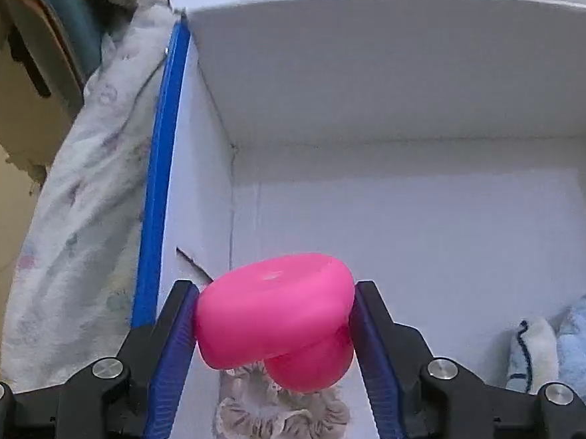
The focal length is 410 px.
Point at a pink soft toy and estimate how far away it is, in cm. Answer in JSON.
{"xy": [273, 309], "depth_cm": 9.9}
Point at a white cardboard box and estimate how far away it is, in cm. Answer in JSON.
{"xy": [412, 63], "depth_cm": 21.1}
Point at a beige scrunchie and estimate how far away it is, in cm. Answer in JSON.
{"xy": [286, 416], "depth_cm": 19.3}
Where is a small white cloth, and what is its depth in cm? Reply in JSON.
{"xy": [532, 356], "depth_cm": 16.8}
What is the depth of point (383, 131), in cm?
26.8
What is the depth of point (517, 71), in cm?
20.8
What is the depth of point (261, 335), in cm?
9.7
